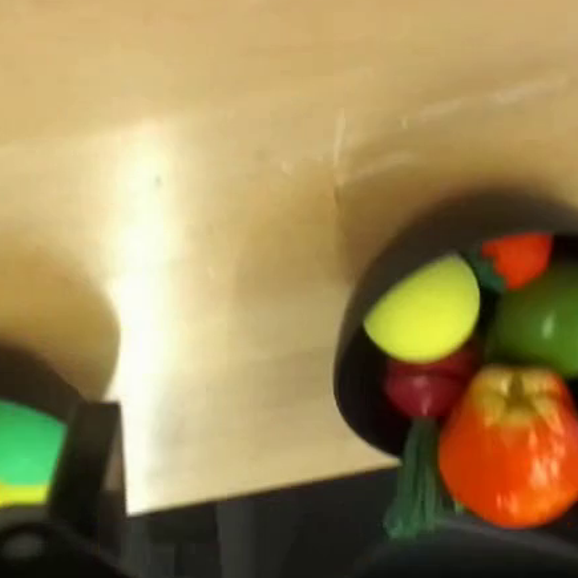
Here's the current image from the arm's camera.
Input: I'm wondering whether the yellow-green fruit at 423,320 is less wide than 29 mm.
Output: No
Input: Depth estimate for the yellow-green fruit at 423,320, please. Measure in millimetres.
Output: 478 mm
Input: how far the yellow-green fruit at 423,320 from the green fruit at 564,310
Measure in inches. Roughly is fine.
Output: 3 in
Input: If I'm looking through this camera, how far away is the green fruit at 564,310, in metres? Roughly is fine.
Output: 0.49 m
